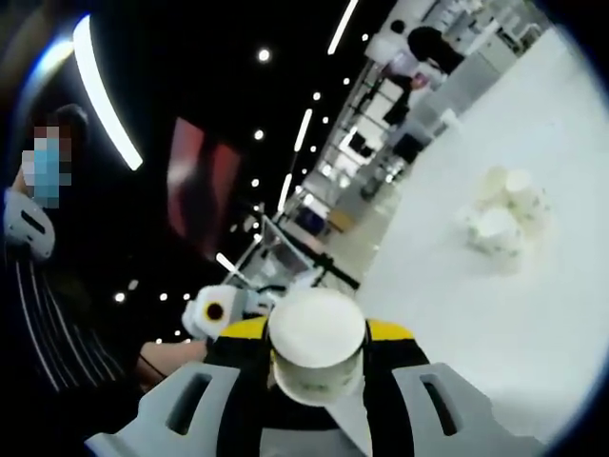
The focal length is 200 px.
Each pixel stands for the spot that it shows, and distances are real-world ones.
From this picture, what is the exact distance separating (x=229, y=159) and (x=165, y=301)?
15.234ft

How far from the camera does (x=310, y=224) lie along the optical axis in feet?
19.228

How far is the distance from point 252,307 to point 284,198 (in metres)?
5.784

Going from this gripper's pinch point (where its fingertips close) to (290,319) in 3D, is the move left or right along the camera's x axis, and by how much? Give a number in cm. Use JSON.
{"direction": "left", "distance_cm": 2.4}

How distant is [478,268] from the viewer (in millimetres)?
248

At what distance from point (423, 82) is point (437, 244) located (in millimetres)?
2741

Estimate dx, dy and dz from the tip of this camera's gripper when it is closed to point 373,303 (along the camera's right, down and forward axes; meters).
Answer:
(0.146, 0.139, 0.381)

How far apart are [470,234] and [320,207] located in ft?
17.998

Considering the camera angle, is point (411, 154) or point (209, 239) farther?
point (411, 154)

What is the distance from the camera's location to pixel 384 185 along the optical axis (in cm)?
481.4

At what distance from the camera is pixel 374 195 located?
16.414 ft

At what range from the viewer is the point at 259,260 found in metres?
5.615

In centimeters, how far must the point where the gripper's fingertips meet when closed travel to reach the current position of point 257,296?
14.9

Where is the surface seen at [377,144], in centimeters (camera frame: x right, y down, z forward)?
(166.9, -235.6, 491.1)

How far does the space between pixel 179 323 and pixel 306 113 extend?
6.261 m

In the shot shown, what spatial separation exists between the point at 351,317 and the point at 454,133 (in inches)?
37.20

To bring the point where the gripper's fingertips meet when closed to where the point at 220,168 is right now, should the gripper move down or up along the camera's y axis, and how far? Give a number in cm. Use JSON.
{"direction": "up", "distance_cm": 25.4}

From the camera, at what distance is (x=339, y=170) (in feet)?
17.676

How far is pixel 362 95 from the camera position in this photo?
4.497m

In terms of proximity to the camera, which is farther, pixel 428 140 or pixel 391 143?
pixel 391 143

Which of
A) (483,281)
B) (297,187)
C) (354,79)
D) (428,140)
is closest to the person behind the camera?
(483,281)

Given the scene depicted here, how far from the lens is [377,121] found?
4.592 metres

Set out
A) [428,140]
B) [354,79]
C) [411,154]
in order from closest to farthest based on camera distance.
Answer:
[428,140]
[411,154]
[354,79]

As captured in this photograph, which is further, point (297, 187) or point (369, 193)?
point (297, 187)

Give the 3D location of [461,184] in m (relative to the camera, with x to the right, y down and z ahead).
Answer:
(0.396, -0.129, 0.435)

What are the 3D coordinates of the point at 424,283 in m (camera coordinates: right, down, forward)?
(0.227, 0.107, 0.366)

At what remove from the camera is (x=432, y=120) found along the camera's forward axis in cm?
166.7
